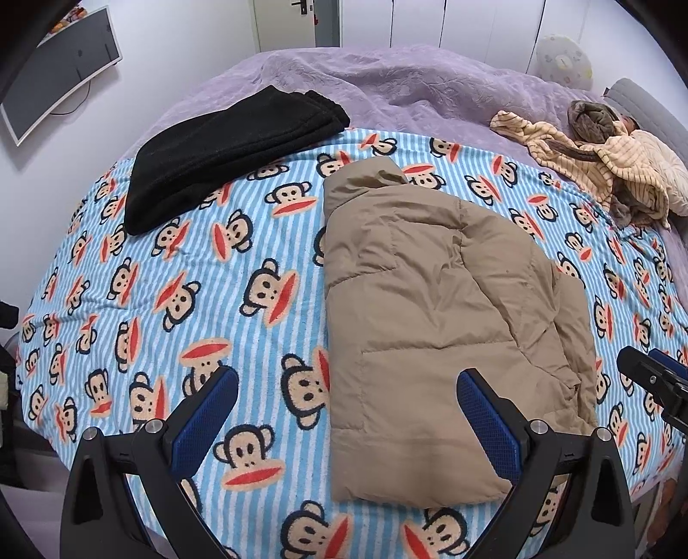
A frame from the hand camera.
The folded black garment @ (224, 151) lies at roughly thirty-six centimetres from the camera.
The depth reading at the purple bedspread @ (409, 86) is fifty-three centimetres.
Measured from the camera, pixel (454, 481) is fourteen centimetres away.
